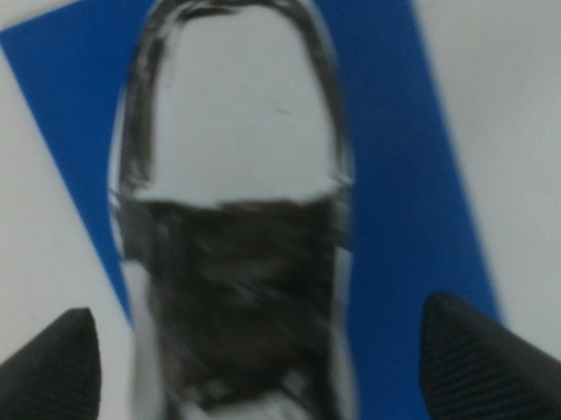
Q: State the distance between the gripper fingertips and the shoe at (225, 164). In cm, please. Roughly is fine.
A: 4 centimetres
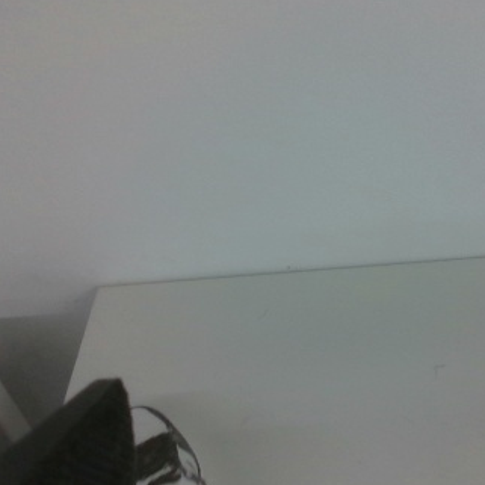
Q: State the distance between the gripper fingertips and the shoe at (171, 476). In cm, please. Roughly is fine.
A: 31 centimetres
